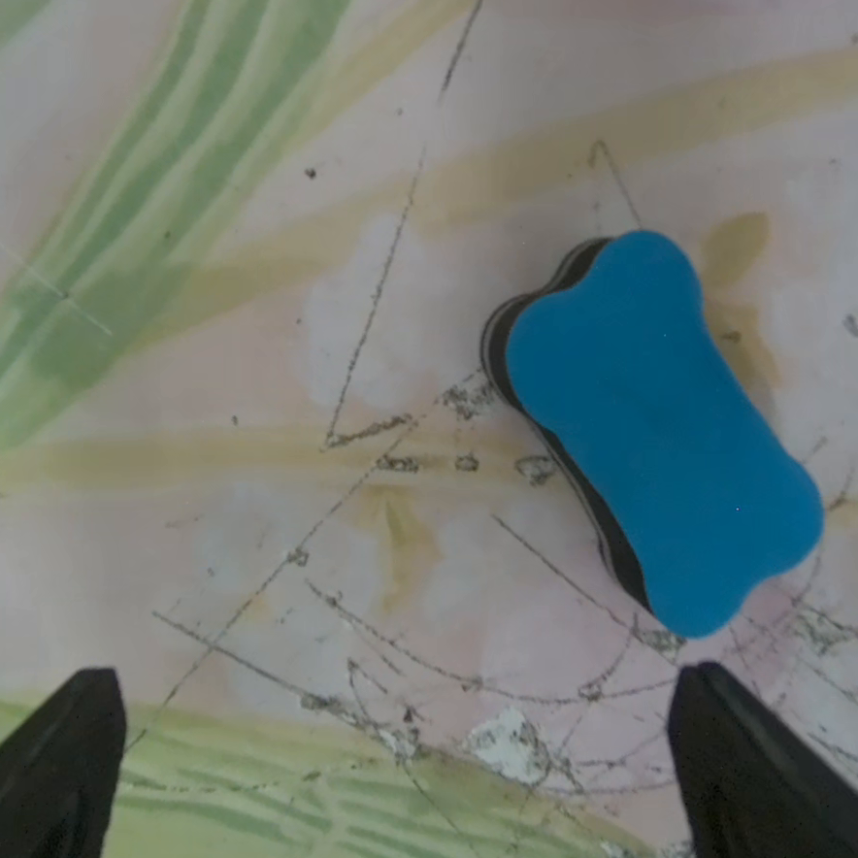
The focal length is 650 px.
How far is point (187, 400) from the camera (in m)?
0.12
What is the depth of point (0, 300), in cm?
11.9
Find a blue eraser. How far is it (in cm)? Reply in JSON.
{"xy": [600, 355], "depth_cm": 11.7}
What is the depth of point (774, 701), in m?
0.15
